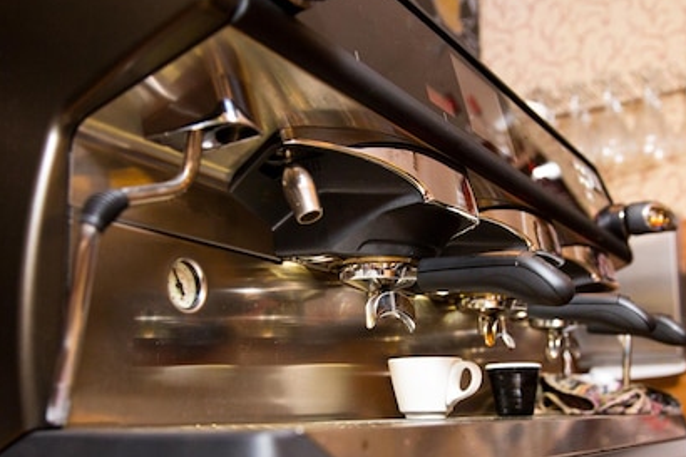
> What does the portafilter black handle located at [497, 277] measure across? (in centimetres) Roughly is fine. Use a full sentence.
The portafilter black handle located at [497, 277] measures 4 cm across.
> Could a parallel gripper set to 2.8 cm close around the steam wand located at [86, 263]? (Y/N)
Y.
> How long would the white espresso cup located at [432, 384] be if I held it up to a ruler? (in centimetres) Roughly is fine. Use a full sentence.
Based on the photo, the length of the white espresso cup located at [432, 384] is estimated at 8 cm.
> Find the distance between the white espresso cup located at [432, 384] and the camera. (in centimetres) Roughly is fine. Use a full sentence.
The camera is separated from the white espresso cup located at [432, 384] by 107 cm.
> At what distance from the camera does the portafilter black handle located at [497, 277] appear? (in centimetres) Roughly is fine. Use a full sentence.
The portafilter black handle located at [497, 277] has a depth from the camera of 99 cm.
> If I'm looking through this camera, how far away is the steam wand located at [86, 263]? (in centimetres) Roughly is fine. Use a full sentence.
The photo places the steam wand located at [86, 263] at a depth of 82 cm.
